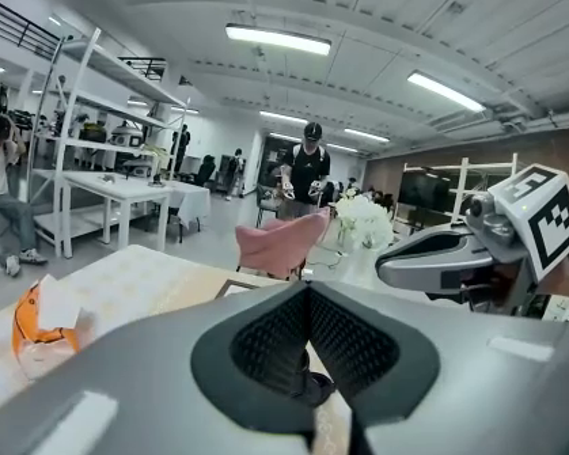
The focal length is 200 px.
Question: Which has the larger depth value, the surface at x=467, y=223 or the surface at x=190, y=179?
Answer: surface at x=190, y=179

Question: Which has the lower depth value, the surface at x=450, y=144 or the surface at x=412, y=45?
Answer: surface at x=412, y=45

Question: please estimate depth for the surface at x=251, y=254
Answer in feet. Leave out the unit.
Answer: 5.8

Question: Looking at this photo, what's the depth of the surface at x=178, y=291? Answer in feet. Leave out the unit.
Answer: 1.6

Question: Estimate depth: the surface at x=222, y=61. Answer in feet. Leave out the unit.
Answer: 9.8

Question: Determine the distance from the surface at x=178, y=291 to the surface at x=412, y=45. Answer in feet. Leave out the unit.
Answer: 8.8

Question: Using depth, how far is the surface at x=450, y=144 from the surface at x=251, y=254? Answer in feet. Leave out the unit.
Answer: 16.1

